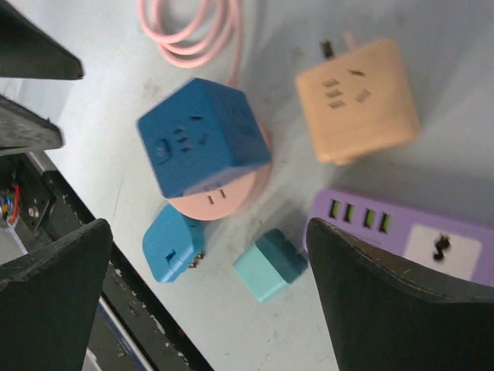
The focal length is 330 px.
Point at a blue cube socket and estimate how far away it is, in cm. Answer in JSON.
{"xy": [200, 131], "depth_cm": 20.0}
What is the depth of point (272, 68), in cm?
26.8
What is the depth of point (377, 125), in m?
0.181
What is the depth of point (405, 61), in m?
0.219
